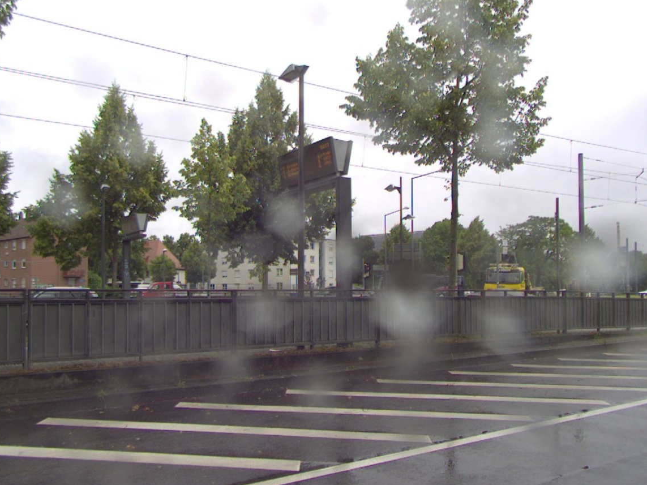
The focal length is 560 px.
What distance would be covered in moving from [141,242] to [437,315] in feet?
82.0

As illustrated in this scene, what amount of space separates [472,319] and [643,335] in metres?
5.48

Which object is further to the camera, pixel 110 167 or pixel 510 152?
pixel 110 167

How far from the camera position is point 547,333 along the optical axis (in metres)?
12.6

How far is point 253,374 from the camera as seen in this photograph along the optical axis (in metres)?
7.53

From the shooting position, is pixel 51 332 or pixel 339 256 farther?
pixel 339 256

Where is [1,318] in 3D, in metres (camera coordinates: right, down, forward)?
(-3.78, 0.84, 6.16)

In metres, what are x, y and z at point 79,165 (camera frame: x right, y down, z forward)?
(-12.66, -3.87, 28.08)

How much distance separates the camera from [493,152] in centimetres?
1139

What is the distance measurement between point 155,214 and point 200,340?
24280mm

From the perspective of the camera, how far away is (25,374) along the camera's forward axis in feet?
20.3

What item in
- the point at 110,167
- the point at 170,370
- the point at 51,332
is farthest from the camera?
the point at 110,167

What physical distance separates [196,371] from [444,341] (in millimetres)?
5079

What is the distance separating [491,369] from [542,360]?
1.46 meters

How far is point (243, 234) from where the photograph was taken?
34020 millimetres

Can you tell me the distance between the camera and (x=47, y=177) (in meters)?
29.0

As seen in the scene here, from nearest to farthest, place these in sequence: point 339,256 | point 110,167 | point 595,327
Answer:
point 339,256 < point 595,327 < point 110,167

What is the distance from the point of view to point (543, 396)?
729 cm

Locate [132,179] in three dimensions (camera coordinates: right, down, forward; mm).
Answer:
(-10489, -3333, 29865)

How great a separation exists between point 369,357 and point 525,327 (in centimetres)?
507

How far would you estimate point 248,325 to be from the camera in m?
8.21

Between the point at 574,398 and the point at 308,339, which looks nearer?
the point at 574,398

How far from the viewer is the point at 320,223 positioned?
40641mm
